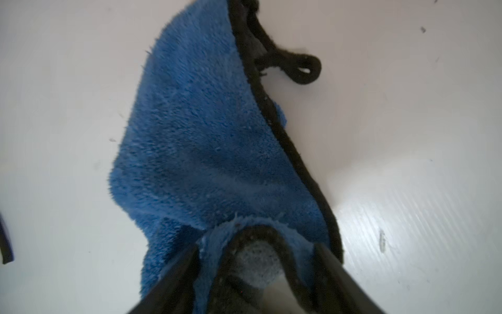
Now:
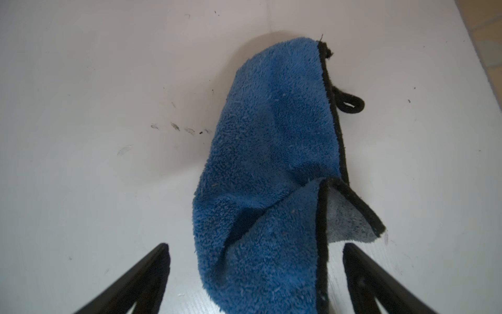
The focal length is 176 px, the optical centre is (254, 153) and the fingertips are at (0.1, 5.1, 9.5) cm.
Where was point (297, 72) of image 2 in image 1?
[199, 48]
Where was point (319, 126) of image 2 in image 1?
[241, 119]
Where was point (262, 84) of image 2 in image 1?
[160, 76]
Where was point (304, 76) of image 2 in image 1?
[211, 52]
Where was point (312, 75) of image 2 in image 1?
[220, 47]
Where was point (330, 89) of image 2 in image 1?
[252, 61]
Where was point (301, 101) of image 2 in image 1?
[210, 90]
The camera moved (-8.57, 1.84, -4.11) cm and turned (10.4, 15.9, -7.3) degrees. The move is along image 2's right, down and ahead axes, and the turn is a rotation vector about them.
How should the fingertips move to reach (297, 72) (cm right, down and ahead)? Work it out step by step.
Match in image 1: (199, 48)
Lens distortion: small
Without the rotation = (199, 48) rotated by (-10.4, -15.9, 7.3) degrees = (160, 69)
Shift in x = 160 - 297 = -137 px
Pixels from centre = 160 - 254 = -94 px
Depth = (focal length * move right - pixels from centre * move ahead) / shift = (176 * (-8.57) - (-94) * (-4.11)) / (-137) = (-1508.32 - 386.34) / (-137) = -1894.66 / (-137) = 13.8 cm
Right of the camera ~ 3.4 cm
Down from the camera ~ -6.0 cm
Offset = (right, down, depth) - fingertips = (3.4, -6.0, 13.8) - (0.1, 5.1, 9.5) = (3.3, -11.1, 4.3) cm
Between the fingers? no
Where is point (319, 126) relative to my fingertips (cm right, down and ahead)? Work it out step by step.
Match in image 1: (241, 119)
Lens distortion: small
Without the rotation = (241, 119) rotated by (-10.4, -15.9, 7.3) degrees = (193, 146)
Shift in x = 193 - 319 = -126 px
Pixels from centre = 193 - 254 = -61 px
Depth = (focal length * move right - pixels from centre * move ahead) / shift = (176 * (-8.57) - (-61) * (-4.11)) / (-126) = (-1508.32 - 250.71) / (-126) = -1759.03 / (-126) = 14.0 cm
Right of the camera ~ 5.1 cm
Down from the camera ~ -2.0 cm
Offset = (right, down, depth) - fingertips = (5.1, -2.0, 14.0) - (0.1, 5.1, 9.5) = (5.0, -7.1, 4.5) cm
Between the fingers? no
